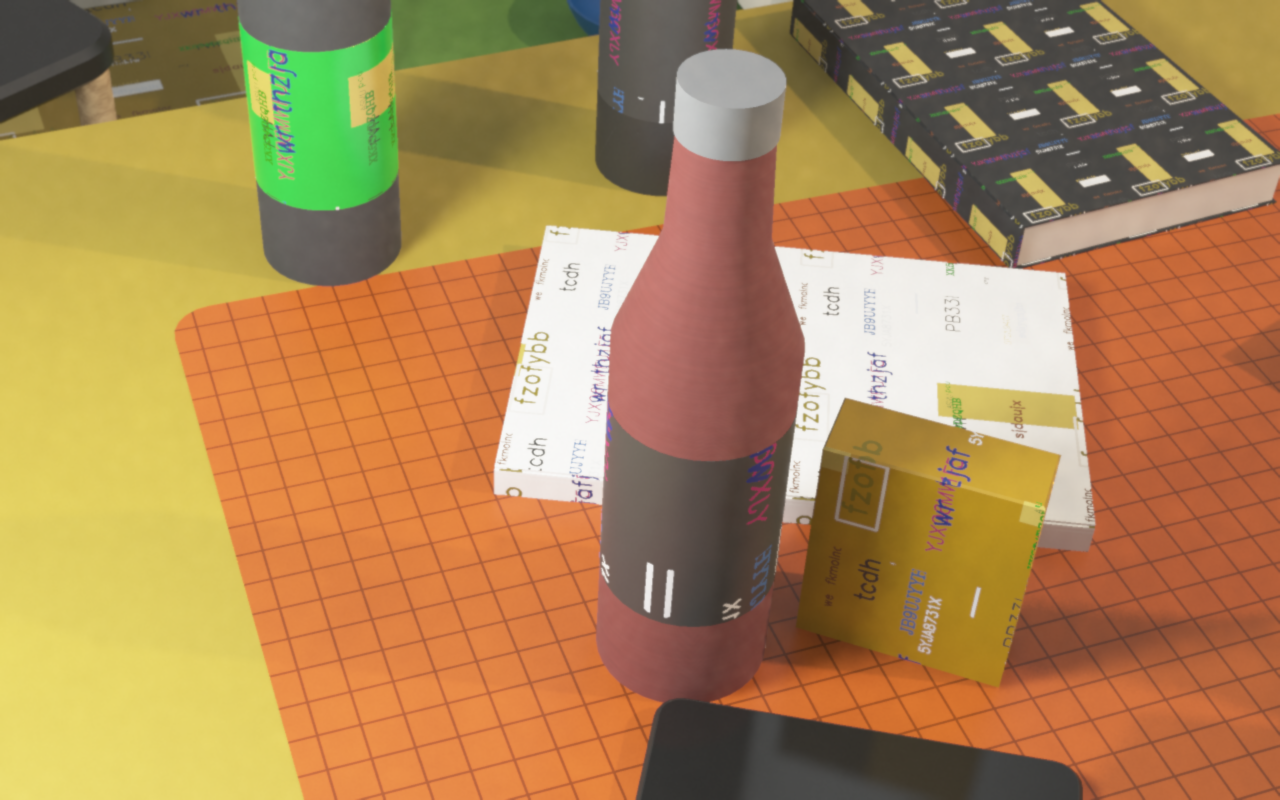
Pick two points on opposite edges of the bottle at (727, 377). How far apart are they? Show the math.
Actual size: about 5.8 cm
Opposite edges: (608, 371), (800, 381)
Size in pixels = sqrt((800 - 608)^2 + (381 - 371)^2) = 192 px
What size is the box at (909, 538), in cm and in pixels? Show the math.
Actual size: about 7.4 cm
Opposite edges: (813, 513), (1030, 571)
Size in pixels = sqrt((1030 - 813)^2 + (571 - 513)^2) = 225 px
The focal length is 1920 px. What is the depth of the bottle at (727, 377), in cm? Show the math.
Depth = focal length * actual size / size in pixels = 1920 * 5.8 / 192 = 58.0 cm
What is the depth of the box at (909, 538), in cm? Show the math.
Depth = focal length * actual size / size in pixels = 1920 * 7.4 / 225 = 63.1 cm
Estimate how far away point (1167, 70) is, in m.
0.933
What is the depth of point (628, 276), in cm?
80.9
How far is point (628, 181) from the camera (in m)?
0.876
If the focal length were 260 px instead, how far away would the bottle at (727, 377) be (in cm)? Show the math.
Depth = focal length * actual size / size in pixels = 260 * 5.8 / 192 = 7.9 cm
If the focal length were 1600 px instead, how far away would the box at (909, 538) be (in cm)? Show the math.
Depth = focal length * actual size / size in pixels = 1600 * 7.4 / 225 = 52.6 cm
